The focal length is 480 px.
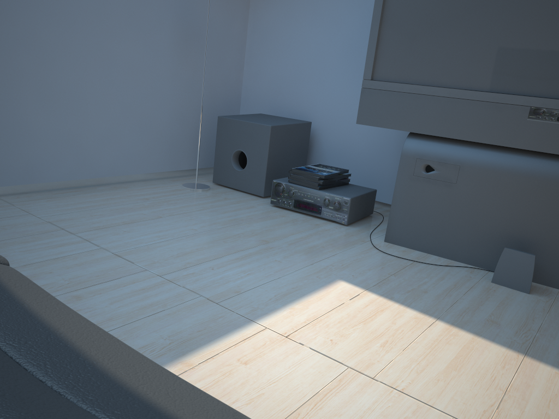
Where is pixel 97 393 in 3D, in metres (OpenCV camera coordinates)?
(-0.14, 0.15, 0.39)

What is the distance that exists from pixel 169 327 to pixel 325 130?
1.97 metres

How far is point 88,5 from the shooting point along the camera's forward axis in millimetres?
2305

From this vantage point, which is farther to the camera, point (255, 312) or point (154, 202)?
point (154, 202)

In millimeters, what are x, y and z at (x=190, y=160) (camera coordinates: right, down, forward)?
(-566, -313, 3072)

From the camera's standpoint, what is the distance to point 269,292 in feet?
4.97

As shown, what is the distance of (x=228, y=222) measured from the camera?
2.19 m

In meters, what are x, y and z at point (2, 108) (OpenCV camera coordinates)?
(-1.21, -0.44, 2.11)

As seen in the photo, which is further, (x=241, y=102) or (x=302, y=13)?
(x=241, y=102)

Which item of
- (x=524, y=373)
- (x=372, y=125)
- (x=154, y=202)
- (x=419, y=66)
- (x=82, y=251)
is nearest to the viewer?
(x=524, y=373)

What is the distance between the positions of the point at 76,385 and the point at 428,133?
6.20 ft

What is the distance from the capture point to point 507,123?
6.17ft

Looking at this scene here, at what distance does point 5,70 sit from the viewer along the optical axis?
6.83 feet

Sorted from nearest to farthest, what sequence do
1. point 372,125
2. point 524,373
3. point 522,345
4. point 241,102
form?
point 524,373
point 522,345
point 372,125
point 241,102

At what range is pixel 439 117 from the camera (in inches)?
79.2

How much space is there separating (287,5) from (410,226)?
168 cm

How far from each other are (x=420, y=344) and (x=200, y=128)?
1.82m

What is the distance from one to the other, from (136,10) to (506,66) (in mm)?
1810

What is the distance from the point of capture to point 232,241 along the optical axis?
1.94 metres

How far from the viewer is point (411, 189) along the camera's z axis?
209cm

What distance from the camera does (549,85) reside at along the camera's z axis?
180 cm

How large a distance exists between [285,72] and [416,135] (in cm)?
124

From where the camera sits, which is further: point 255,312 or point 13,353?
point 255,312
